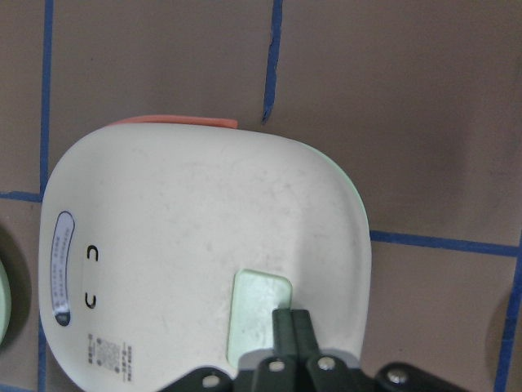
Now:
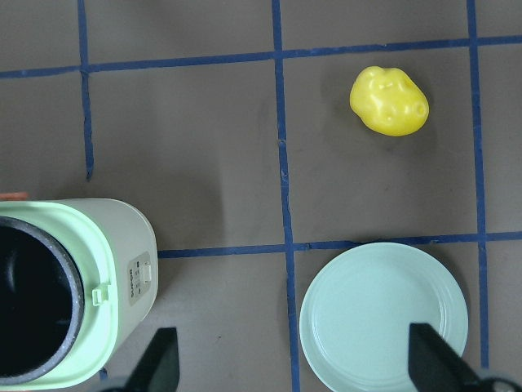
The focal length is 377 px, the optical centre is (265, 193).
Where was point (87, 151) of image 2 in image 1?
[269, 84]
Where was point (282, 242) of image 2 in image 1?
[515, 243]
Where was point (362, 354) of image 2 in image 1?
out of view
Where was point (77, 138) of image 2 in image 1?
[259, 65]
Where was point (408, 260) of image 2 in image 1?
out of view
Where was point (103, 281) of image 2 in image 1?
hidden
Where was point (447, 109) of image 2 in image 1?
out of view
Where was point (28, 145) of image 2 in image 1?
[195, 67]
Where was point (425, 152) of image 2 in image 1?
out of view
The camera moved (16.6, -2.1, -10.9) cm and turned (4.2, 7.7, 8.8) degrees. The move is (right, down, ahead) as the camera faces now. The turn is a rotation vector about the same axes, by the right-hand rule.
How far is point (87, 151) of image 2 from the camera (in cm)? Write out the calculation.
In image 1: (269, 84)
Lens distortion: small
Corrected for the turn = (269, 84) rotated by (-4.2, -7.7, -8.8) degrees = (204, 117)
Disparity in x = 204 - 87 = 117 px
Pixels from centre = 204 - 265 = -61 px
Depth = (focal length · move right - pixels from centre · move ahead) / disparity = (377 · 16.6 - (-61) · (-10.9)) / 117 = (6258.2 - 664.9) / 117 = 5593.3 / 117 = 47.8 cm
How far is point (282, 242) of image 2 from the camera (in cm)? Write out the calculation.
In image 1: (515, 243)
Lens distortion: small
Corrected for the turn = (515, 243) rotated by (-4.2, -7.7, -8.8) degrees = (456, 234)
Disparity in x = 456 - 282 = 174 px
Pixels from centre = 456 - 265 = 191 px
Depth = (focal length · move right - pixels from centre · move ahead) / disparity = (377 · 16.6 - 191 · (-10.9)) / 174 = (6258.2 - (-2081.9)) / 174 = 8340.1 / 174 = 47.9 cm
